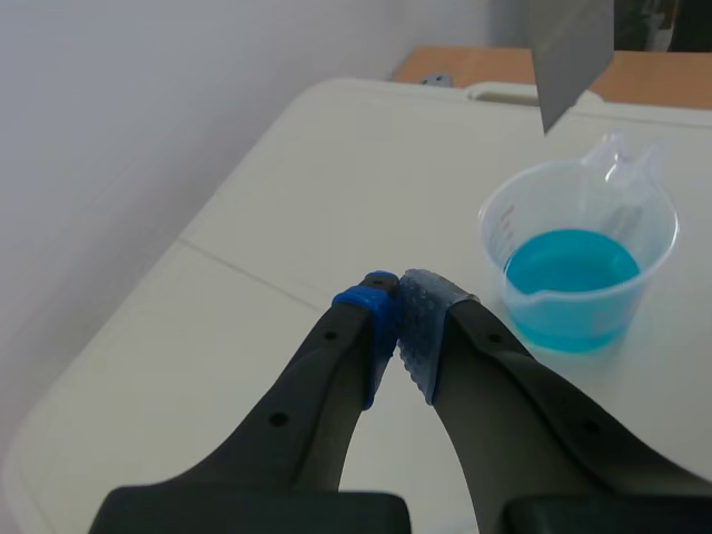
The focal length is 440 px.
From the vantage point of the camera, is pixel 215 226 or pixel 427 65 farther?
pixel 427 65

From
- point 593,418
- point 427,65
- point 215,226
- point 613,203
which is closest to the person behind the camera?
point 593,418

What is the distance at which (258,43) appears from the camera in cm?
63.8

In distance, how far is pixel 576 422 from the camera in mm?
53

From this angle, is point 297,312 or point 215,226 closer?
point 297,312

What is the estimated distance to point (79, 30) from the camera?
0.471 m

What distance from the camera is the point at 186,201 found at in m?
0.624

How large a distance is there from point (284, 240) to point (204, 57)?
0.339 meters

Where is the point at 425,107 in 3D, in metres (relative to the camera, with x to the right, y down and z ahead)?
(0.067, -0.172, 0.445)

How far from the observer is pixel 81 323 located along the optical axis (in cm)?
56.2

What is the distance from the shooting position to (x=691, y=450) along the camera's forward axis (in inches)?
8.75

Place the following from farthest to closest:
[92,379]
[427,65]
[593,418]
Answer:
[427,65] > [92,379] > [593,418]

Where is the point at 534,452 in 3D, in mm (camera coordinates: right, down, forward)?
(22, 23, 56)

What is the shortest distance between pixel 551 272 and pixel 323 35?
62.3 cm

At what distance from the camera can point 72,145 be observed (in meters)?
0.495

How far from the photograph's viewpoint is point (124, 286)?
58.9 centimetres

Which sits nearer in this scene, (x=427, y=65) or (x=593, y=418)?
(x=593, y=418)

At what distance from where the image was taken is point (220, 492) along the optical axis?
0.038 m

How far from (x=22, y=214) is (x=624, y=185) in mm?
571

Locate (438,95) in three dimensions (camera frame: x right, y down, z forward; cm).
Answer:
(8.1, -18.5, 44.7)

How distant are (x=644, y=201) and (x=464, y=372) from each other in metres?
0.223

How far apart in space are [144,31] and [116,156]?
152 mm

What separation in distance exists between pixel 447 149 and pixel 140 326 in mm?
339
